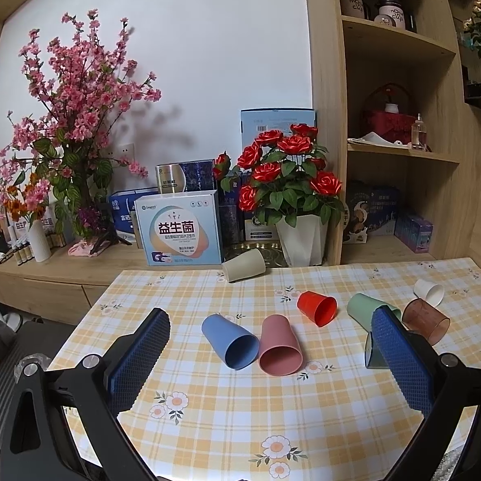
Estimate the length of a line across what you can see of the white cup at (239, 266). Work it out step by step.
True span ≈ 11.2 cm
Edges: (224, 273), (263, 258)
Apparent span = √((263 - 224)² + (273 - 258)²) = 42 px
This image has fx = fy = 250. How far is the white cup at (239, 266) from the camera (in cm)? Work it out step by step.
Distance = focal length × true span / apparent span = 250 × 11.2 / 42 = 66.7 cm
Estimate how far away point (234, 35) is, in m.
0.770
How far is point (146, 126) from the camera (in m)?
0.910
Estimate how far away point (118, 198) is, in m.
0.923
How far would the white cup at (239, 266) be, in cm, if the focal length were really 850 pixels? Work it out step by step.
Distance = focal length × true span / apparent span = 850 × 11.2 / 42 = 226.7 cm
